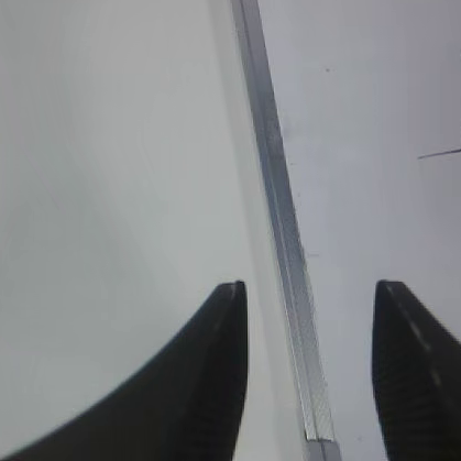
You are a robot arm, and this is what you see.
**Question:** What's the distance to the blackboard seen at (280,187) from the camera position (inches)? Roughly is fine. Digits only.
**Answer:** 15

**Question:** Tell me if the tool tip is pointed at the blackboard seen at (280,187) with no more than 1 in of miss.
**Answer:** no

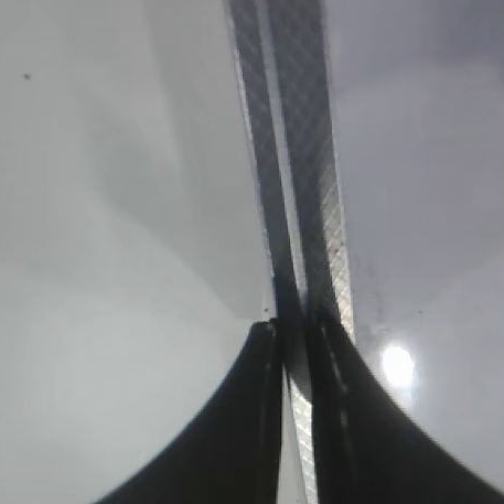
**Question:** What's the distance to the grey frame rail seen at (288,141) from the camera position (inches)? Roughly is fine. Digits only.
**Answer:** 5

